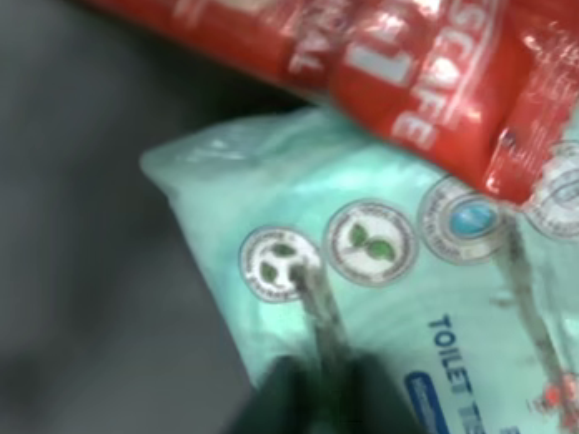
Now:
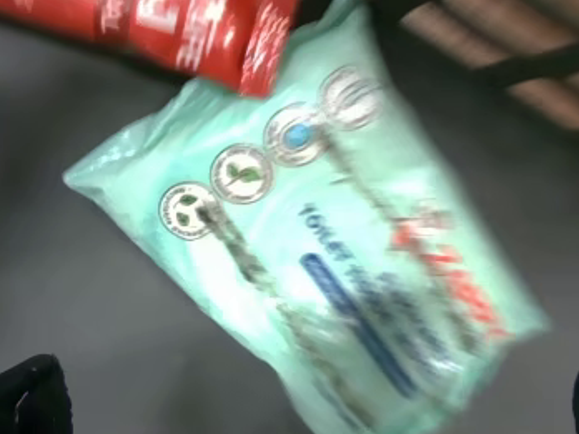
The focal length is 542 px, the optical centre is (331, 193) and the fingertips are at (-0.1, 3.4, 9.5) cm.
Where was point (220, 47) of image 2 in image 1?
[465, 119]
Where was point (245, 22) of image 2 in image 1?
[510, 89]
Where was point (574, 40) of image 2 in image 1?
out of view
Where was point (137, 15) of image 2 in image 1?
[349, 55]
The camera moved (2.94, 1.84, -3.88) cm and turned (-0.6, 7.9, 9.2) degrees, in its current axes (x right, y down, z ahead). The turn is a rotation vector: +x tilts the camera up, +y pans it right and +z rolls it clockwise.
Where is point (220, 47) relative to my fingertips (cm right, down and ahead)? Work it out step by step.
In image 1: (465, 119)
Lens distortion: small
With the camera's turn undone = (465, 119) rotated by (0.6, -7.9, -9.2) degrees = (375, 101)
Parallax in x = 375 - 220 = 155 px
Pixels from centre = 375 - 331 = 44 px
Depth = (focal length * move right - pixels from centre * move ahead) / parallax = (542 * 2.94 - 44 * (-3.88)) / 155 = (1593.48 - (-170.72)) / 155 = 1764.2 / 155 = 11.4 cm
Right of the camera = (x - centre x) * depth / focal length = (220 - 331) * 11.4 / 542 = -2.3 cm
Down from the camera = (y - centre y) * depth / focal length = (47 - 193) * 11.4 / 542 = -3.1 cm
From the fingertips = (right, down, depth) - fingertips = (-2.3, -3.1, 11.4) - (-0.1, 3.4, 9.5) = (-2.2, -6.5, 1.9) cm
If I closed now, would that point be between the fingertips? no
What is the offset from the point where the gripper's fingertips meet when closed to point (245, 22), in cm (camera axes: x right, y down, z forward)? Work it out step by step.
In image 1: (510, 89)
Lens distortion: small
With the camera's turn undone = (510, 89) rotated by (0.6, -7.9, -9.2) degrees = (412, 66)
Parallax in x = 412 - 245 = 167 px
Pixels from centre = 412 - 331 = 81 px
Depth = (focal length * move right - pixels from centre * move ahead) / parallax = (542 * 2.94 - 81 * (-3.88)) / 167 = (1593.48 - (-314.28)) / 167 = 1907.76 / 167 = 11.4 cm
Right of the camera = (x - centre x) * depth / focal length = (245 - 331) * 11.4 / 542 = -1.8 cm
Down from the camera = (y - centre y) * depth / focal length = (22 - 193) * 11.4 / 542 = -3.6 cm
From the fingertips = (right, down, depth) - fingertips = (-1.8, -3.6, 11.4) - (-0.1, 3.4, 9.5) = (-1.7, -7.0, 1.9) cm
If I closed now, would that point be between the fingertips? no
